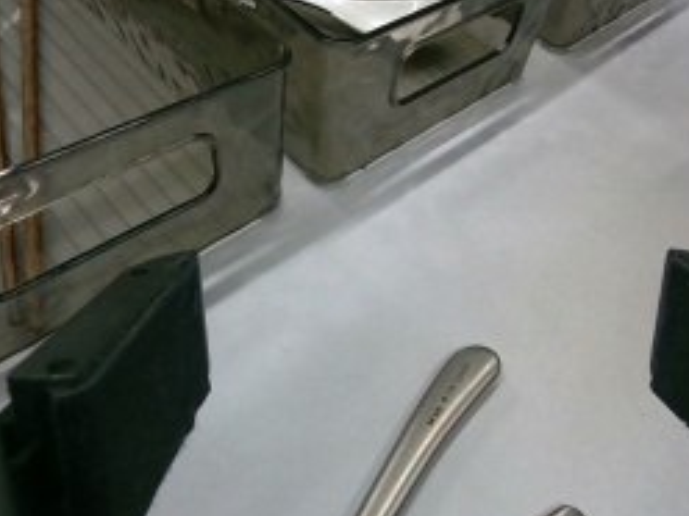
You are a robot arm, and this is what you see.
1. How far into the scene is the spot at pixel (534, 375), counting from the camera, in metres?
Depth: 0.225 m.
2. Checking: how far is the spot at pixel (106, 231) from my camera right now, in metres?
Close to 0.242 m.
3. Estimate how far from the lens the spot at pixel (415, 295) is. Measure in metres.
Estimated at 0.241 m.
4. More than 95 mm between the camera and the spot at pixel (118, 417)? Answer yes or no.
No.
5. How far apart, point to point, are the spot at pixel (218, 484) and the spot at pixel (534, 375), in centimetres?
Roughly 11.9 cm in a straight line.
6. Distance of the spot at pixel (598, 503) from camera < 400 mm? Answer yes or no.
Yes.
